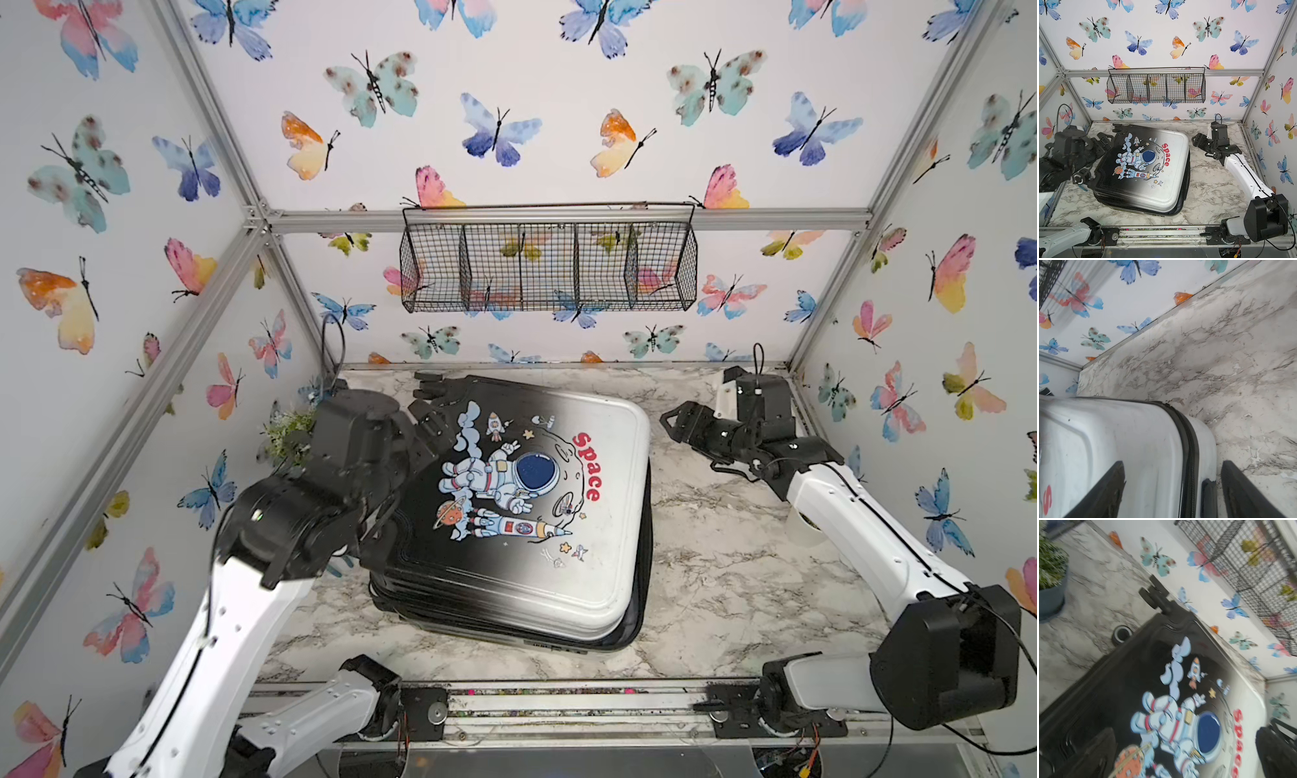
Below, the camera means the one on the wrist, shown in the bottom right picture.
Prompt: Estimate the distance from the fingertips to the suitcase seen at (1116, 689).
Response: 13.8 centimeters.

